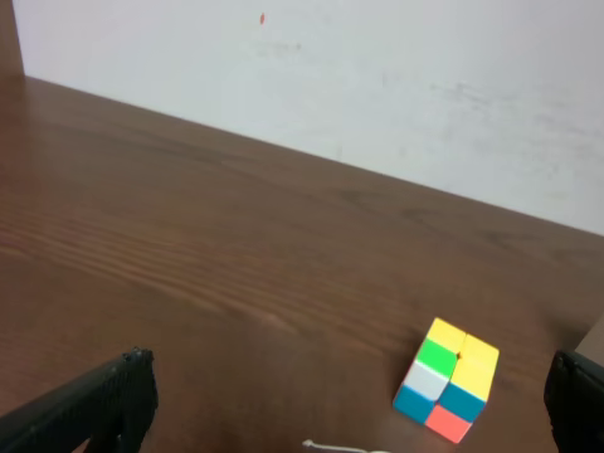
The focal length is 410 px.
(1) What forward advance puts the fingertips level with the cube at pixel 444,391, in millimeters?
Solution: Roughly 115 mm ahead of the tips.
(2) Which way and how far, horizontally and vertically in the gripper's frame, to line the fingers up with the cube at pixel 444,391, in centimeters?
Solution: Move 6.4 cm right and 13.5 cm down.
